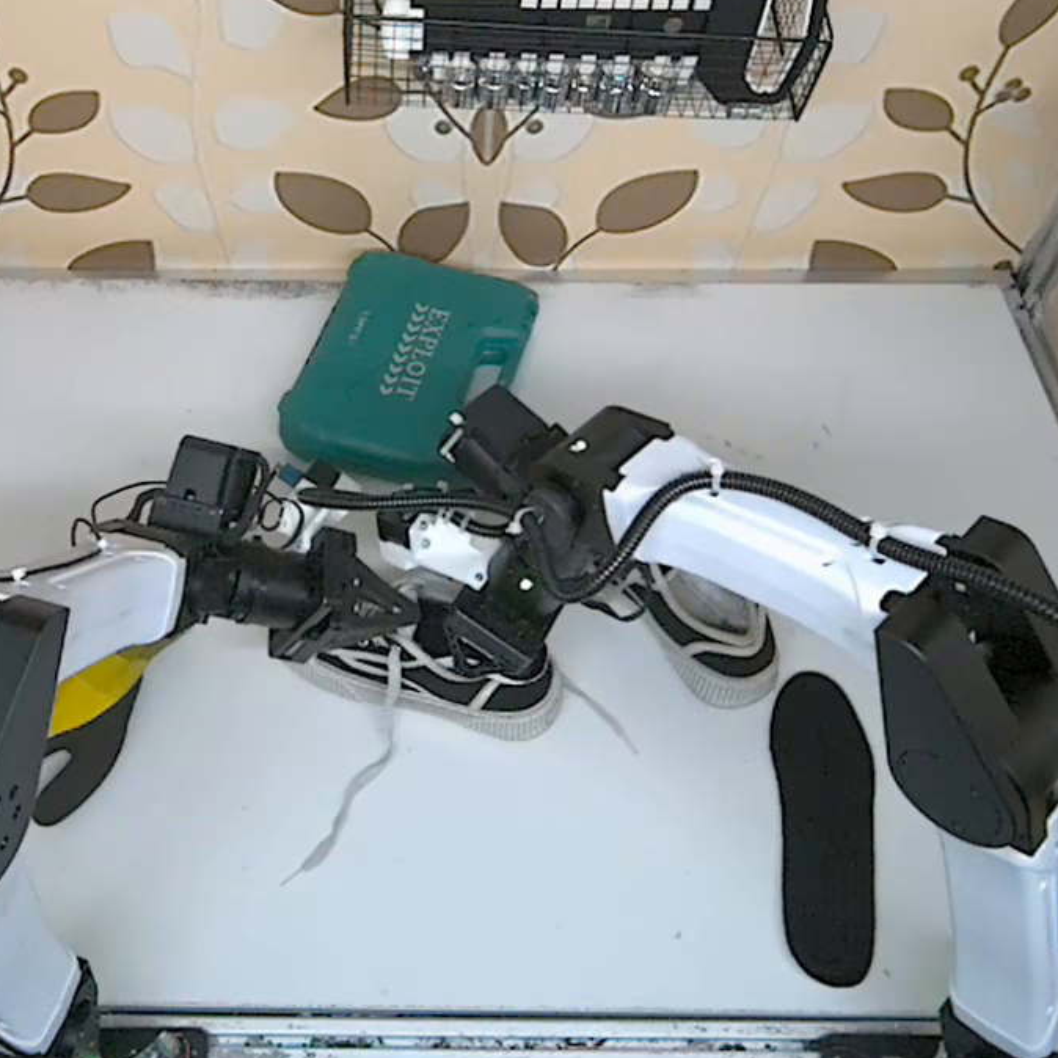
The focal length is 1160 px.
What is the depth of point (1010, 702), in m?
0.531
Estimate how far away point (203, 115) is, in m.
1.109
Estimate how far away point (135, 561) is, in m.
0.672
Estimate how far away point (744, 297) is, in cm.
122.8
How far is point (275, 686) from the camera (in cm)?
92.7
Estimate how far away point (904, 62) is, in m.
1.067
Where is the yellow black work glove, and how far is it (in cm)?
(90, 716), 89.8 cm
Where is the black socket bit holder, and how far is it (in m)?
(755, 24), 0.853 m
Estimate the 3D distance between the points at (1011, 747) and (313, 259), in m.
0.851
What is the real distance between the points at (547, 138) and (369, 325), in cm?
25.3
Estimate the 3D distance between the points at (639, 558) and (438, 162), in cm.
59.9
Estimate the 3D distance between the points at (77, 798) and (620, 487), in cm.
50.9
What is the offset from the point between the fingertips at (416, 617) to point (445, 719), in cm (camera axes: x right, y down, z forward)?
2.2, 8.0, 0.7
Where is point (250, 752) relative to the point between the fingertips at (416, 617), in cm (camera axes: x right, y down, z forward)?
-13.1, 11.1, 2.4
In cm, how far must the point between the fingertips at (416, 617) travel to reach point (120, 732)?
25.3
